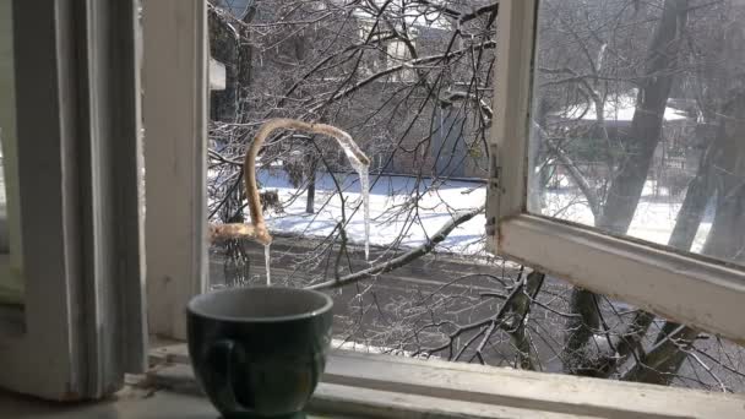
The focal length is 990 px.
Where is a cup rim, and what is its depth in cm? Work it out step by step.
Pixel: (264, 319)
Edges: (186, 306), (332, 305)
Apparent span = sqrt((332 - 186)**2 + (306 - 305)**2) = 146 px
True span ~ 9.0 cm
Distance = focal length * true span / apparent span = 990 * 9.0 / 146 = 61.0 cm
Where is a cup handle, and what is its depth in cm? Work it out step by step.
Pixel: (228, 360)
Edges: (221, 339), (237, 409)
Apparent span = sqrt((237 - 221)**2 + (409 - 339)**2) = 72 px
True span ~ 4.2 cm
Distance = focal length * true span / apparent span = 990 * 4.2 / 72 = 57.8 cm
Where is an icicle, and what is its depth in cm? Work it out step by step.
Pixel: (363, 181)
Edges: (347, 134), (369, 259)
Apparent span = sqrt((369 - 347)**2 + (259 - 134)**2) = 127 px
True span ~ 13.8 cm
Distance = focal length * true span / apparent span = 990 * 13.8 / 127 = 107.6 cm
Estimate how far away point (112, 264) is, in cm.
67.1
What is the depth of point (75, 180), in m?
0.648
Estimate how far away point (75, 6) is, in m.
0.641
